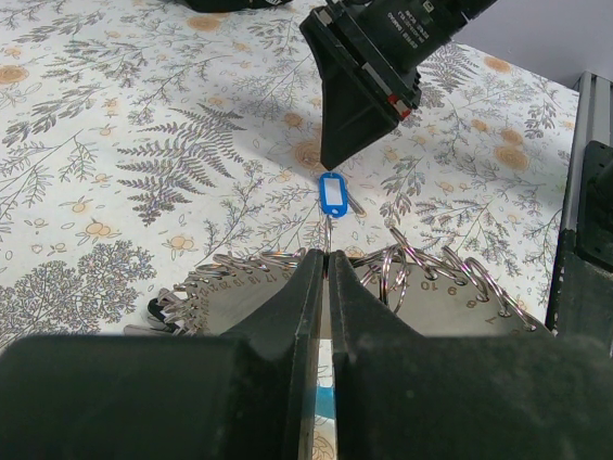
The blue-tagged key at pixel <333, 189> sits 22.6 cm from the gripper's fingertips.
